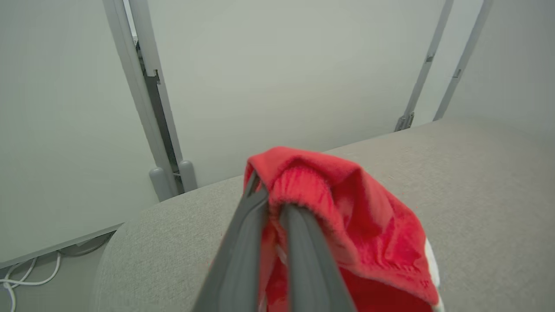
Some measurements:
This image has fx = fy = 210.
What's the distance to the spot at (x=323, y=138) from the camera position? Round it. 87 centimetres
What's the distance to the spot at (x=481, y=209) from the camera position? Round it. 32 centimetres
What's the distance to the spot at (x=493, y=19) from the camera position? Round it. 72 centimetres
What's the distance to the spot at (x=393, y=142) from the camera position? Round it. 53 centimetres
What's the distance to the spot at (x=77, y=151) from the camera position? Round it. 47 centimetres
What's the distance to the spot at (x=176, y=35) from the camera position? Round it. 45 centimetres
